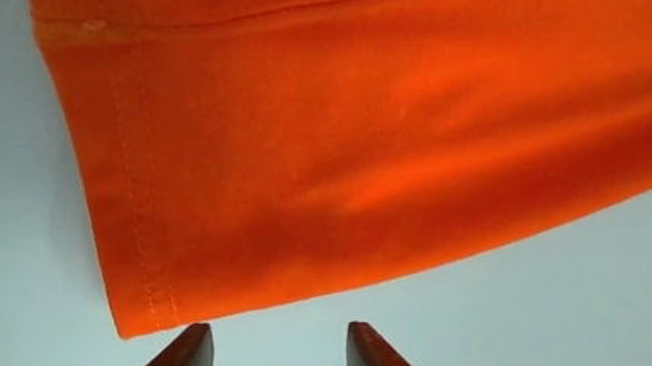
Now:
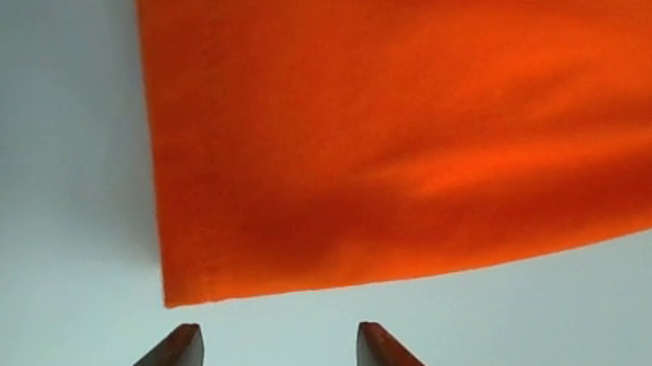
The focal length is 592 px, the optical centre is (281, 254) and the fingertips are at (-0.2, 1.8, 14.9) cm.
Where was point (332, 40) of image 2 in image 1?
[235, 87]
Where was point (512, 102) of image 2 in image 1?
[417, 119]
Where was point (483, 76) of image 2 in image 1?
[383, 100]
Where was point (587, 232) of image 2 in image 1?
[514, 229]
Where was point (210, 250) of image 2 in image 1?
[153, 284]
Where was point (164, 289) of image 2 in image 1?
[115, 322]
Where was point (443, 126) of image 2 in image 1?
[356, 148]
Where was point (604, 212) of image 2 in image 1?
[528, 209]
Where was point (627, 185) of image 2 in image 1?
[545, 181]
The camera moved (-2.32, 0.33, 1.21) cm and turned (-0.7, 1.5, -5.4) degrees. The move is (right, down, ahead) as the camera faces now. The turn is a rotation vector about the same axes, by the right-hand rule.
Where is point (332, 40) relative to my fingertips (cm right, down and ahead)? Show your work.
Match in image 1: (235, 87)
Lens distortion: small
Without the rotation = (235, 87) rotated by (0.7, -1.5, 5.4) degrees = (236, 74)
Parallax in x = 236 - 332 = -96 px
Pixels from centre = 236 - 281 = -45 px
Depth = (focal length * move right - pixels from centre * move ahead) / parallax = (592 * (-2.32) - (-45) * 1.21) / (-96) = (-1373.44 - (-54.45)) / (-96) = -1318.99 / (-96) = 13.7 cm
Right of the camera = (x - centre x) * depth / focal length = (332 - 281) * 13.7 / 592 = 1.2 cm
Down from the camera = (y - centre y) * depth / focal length = (40 - 254) * 13.7 / 592 = -5.0 cm
Offset = (right, down, depth) - fingertips = (1.2, -5.0, 13.7) - (-0.2, 1.8, 14.9) = (1.4, -6.8, -1.2) cm
Between the fingers? no
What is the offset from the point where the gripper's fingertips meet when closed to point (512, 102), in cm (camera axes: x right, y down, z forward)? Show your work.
Match in image 1: (417, 119)
Lens distortion: small
Without the rotation = (417, 119) rotated by (0.7, -1.5, 5.4) degrees = (414, 125)
Parallax in x = 414 - 512 = -98 px
Pixels from centre = 414 - 281 = 133 px
Depth = (focal length * move right - pixels from centre * move ahead) / parallax = (592 * (-2.32) - 133 * 1.21) / (-98) = (-1373.44 - 160.93) / (-98) = -1534.37 / (-98) = 15.7 cm
Right of the camera = (x - centre x) * depth / focal length = (512 - 281) * 15.7 / 592 = 6.1 cm
Down from the camera = (y - centre y) * depth / focal length = (102 - 254) * 15.7 / 592 = -4.0 cm
Offset = (right, down, depth) - fingertips = (6.1, -4.0, 15.7) - (-0.2, 1.8, 14.9) = (6.3, -5.8, 0.8) cm
Between the fingers? no
